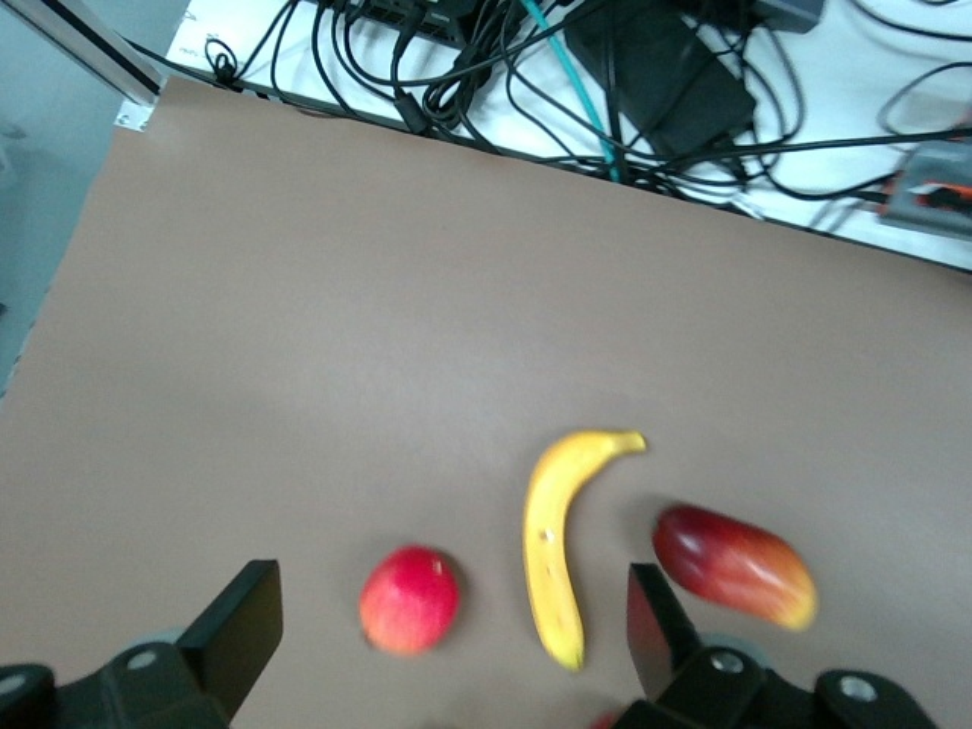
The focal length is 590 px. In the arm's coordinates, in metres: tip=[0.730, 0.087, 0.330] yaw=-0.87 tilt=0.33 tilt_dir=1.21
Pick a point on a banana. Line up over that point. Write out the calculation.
Banana: at (558, 541)
Where the gripper would land: (545, 526)
Gap right in the image ≈ 0.010 m
Gap up in the image ≈ -0.012 m
Image right, in the arm's axes = (cos(yaw), sin(yaw)) = (cos(-0.87), sin(-0.87)) = (0.645, -0.764)
Image up, in the arm's axes = (-sin(yaw), cos(yaw)) = (0.764, 0.645)
Move = gap right × image right + gap up × image up = 0.010 × (0.645, -0.764) + (-0.012) × (0.764, 0.645) = (-0.003, -0.015) m
Goal = tip + move = (0.730, 0.087) + (-0.003, -0.015) = (0.727, 0.072) m
Distance to move = √((-0.003)² + (-0.015)²) = 0.015 m
Already lined up (within 0.02 m)? 0.015 < 0.02, so yes
